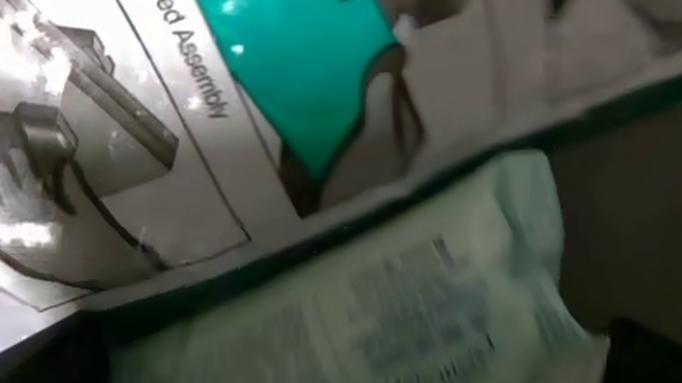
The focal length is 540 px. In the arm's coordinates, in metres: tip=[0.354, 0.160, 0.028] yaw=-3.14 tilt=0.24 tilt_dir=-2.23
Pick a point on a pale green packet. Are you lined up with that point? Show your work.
Pale green packet: pixel (396, 349)
Going straight down, the gripper lands at: (342, 343)
Error right in the image: about 0.008 m
Error up in the image: about 0.005 m
Image right, in the arm's axes = (cos(yaw), sin(yaw)) = (cos(-3.14), sin(-3.14)) = (-1.000, -0.002)
Image up, in the arm's axes = (-sin(yaw), cos(yaw)) = (0.002, -1.000)
Move = error right * image right + error up * image up = 0.008 * (-1.000, -0.002) + 0.005 * (0.002, -1.000) = (-0.008, -0.005) m
New position = tip + move = (0.354, 0.160) + (-0.008, -0.005) = (0.346, 0.155) m
Distance to move = sqrt((-0.008)^2 + (-0.005)^2) = 0.009 m
Lined up (within 0.02 m)? 0.009 < 0.02, so yes
